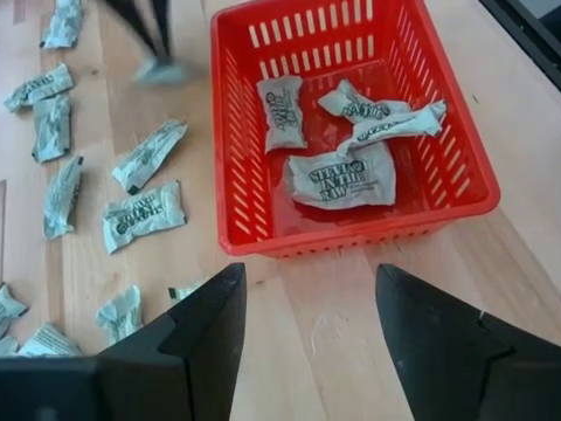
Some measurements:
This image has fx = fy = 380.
Are the camera and the point at (64, 236) less than 10 centimetres apart? Return a boolean.
false
Which is further off, the point at (445, 62) or the point at (87, 207)? Use a full sentence.
Between the point at (87, 207) and the point at (445, 62), the one that lies farther from the camera is the point at (87, 207).
Is the point at (25, 61) farther from the camera than the point at (304, 386)? Return a boolean.
true
Tell which is farther away: the point at (94, 28) or the point at (283, 344). Use a full sentence.
Seen from the camera, of the point at (94, 28) and the point at (283, 344) the further one is the point at (94, 28).
